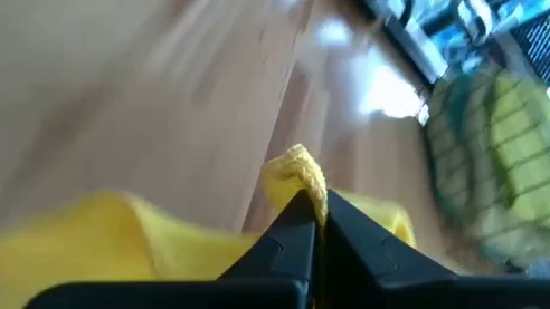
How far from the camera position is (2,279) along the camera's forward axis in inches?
4.45

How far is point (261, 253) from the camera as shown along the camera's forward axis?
6.8cm

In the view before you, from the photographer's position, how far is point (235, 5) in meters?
0.267

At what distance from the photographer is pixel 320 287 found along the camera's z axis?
9.0cm

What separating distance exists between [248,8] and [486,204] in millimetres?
300

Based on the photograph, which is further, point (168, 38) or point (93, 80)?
point (168, 38)

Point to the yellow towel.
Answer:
(295,169)

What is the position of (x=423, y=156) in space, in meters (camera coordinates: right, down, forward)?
(0.176, 0.003, 0.426)

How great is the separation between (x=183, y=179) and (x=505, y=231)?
0.359 m

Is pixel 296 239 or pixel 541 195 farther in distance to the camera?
pixel 541 195

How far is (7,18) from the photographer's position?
144 mm

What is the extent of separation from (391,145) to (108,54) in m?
0.285

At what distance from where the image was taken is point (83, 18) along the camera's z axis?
0.555 ft

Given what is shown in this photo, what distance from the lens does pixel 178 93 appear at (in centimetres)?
19.3

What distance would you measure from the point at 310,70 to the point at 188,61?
131 millimetres

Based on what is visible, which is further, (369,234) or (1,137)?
(1,137)

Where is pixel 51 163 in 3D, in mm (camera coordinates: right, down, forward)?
(-83, 3, 136)

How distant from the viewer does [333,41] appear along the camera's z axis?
0.371 m
